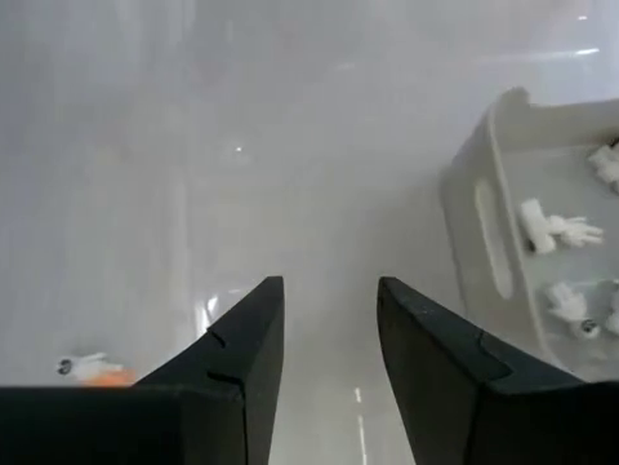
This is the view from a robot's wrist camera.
How far away from the viewer does the small white-and-orange trinket located at (90, 368) sit? Roughly is fine. Don't use digits.
twenty-two centimetres
How far away from the viewer does the point at (181, 79) sit? Roughly is fine. Don't use digits.
twenty-eight centimetres
How far away from the viewer does the point at (120, 21) sit? Roughly is fine. Don't use digits.
twenty-eight centimetres
